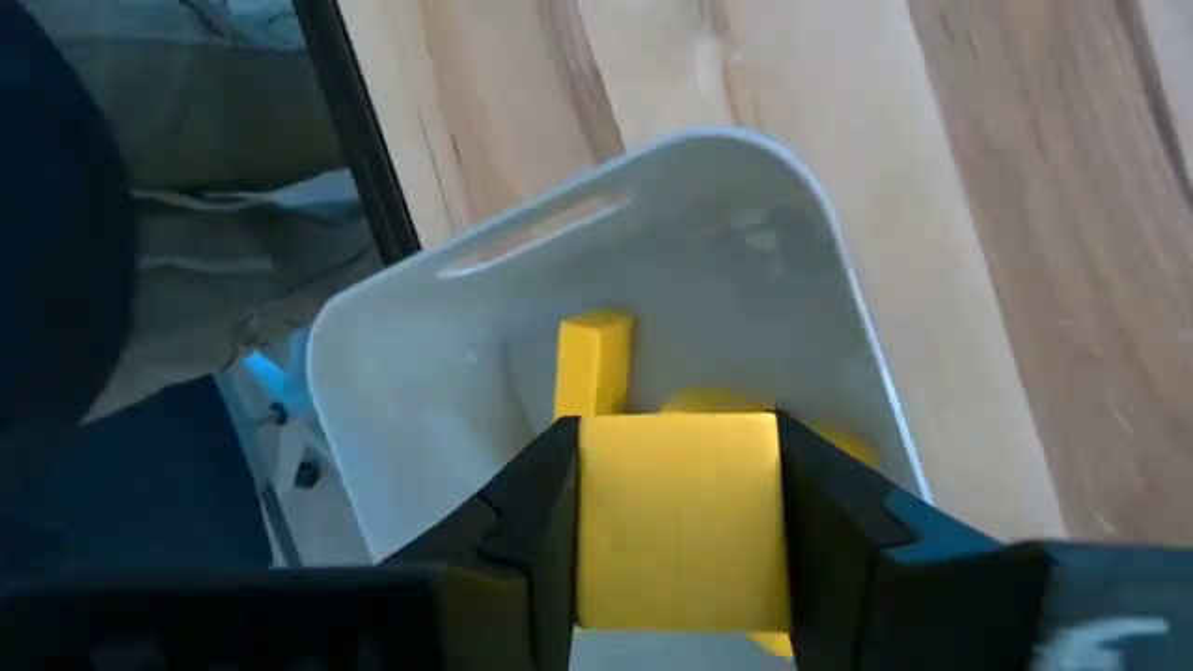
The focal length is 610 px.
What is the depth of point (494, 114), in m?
0.215
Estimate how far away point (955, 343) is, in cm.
17.0
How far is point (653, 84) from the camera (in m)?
0.191
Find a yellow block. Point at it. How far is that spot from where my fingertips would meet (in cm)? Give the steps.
Where the fingertips would meet: pixel (666, 440), depth: about 10.9 cm
Yellow block: pixel (681, 561), depth: about 8.4 cm
Ahead = object depth - fingertip depth = 8.4 - 10.9 = -2.5 cm
Right of the fingertips: about 0.0 cm
Down from the fingertips: about 1.3 cm
Straight-line distance = sqrt(ahead^2 + right^2 + down^2) = sqrt((-2.5)^2 + 0.0^2 + 1.3^2) = 2.8 cm
